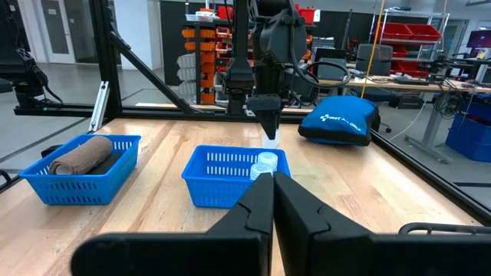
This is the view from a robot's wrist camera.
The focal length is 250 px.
If a cursor that belongs on the brown woven roll sat on the blue pouch instead, which way would it be off, left or right? Return JSON.
=> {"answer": "right"}
To swap the blue pouch and the brown woven roll, which way should someone at the camera slide the blue pouch, right or left? Return JSON.
=> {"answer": "left"}
Adding atmospheric haze in post, where far objects fade toward gray, which of the brown woven roll or the blue pouch would keep more of its original color? Return JSON.
=> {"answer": "the brown woven roll"}
